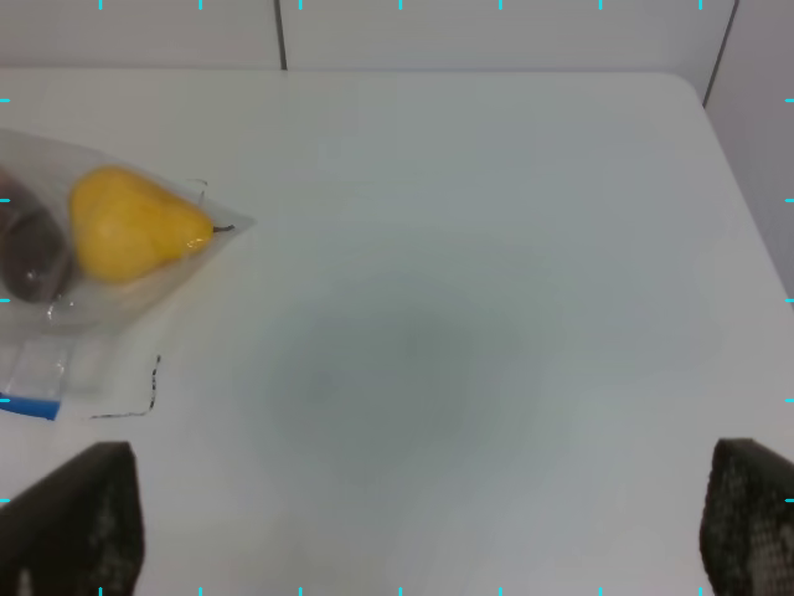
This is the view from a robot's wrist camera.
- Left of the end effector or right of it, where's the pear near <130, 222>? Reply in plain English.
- To line up with the pear near <130, 222>, the gripper must shift left.
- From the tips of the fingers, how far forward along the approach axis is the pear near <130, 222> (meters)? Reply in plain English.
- In the pointing direction, the distance still to close between the jaws and the pear near <130, 222> is 0.379 metres.
